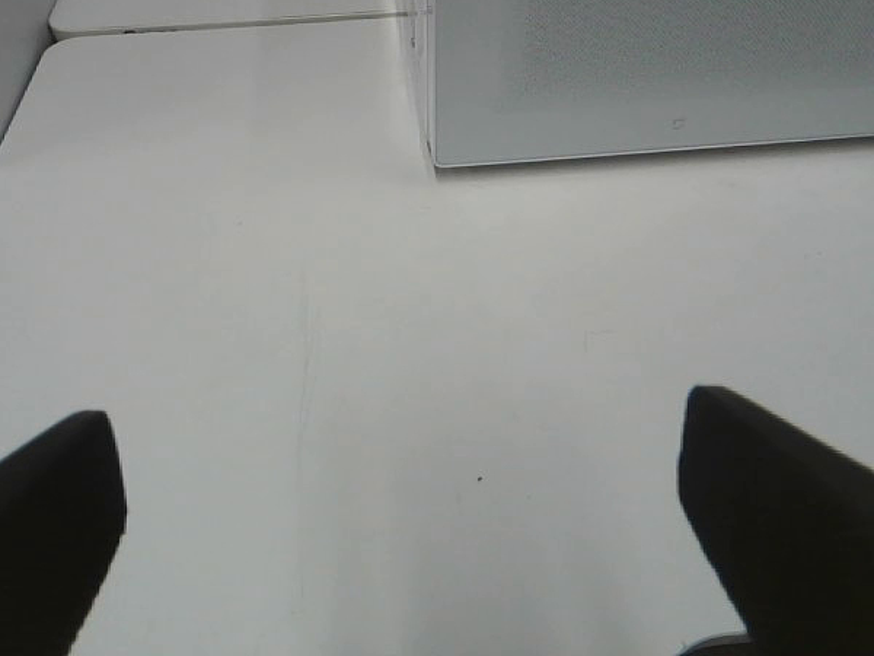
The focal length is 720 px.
| gripper lateral delta to the microwave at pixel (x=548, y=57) (mm) | 97 right |
| the microwave distance to camera (mm) | 462 |
